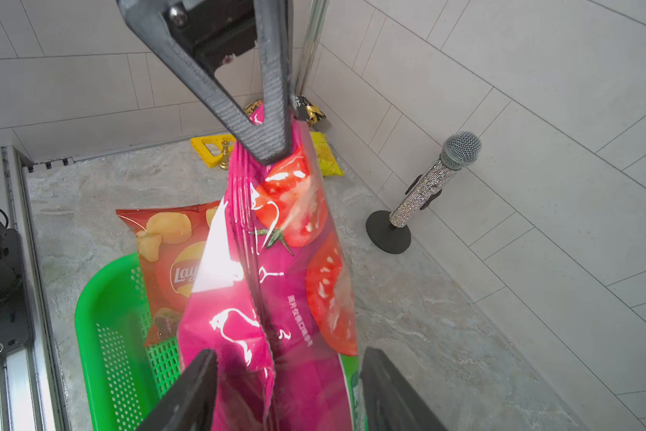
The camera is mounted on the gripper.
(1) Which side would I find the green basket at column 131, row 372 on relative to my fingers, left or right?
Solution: Should be left.
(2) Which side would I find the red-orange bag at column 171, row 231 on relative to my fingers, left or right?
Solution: Should be left.
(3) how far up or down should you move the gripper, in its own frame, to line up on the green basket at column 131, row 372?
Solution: The up/down move of the end effector in its own frame that lines it up with the green basket at column 131, row 372 is 0.26 metres down.
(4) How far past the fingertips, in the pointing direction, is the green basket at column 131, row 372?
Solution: The green basket at column 131, row 372: 0.17 metres.
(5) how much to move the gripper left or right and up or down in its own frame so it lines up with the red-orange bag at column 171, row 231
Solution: Move the gripper 0.15 metres left and 0.08 metres down.
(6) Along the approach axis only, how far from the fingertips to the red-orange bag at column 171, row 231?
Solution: About 0.22 metres along the axis.
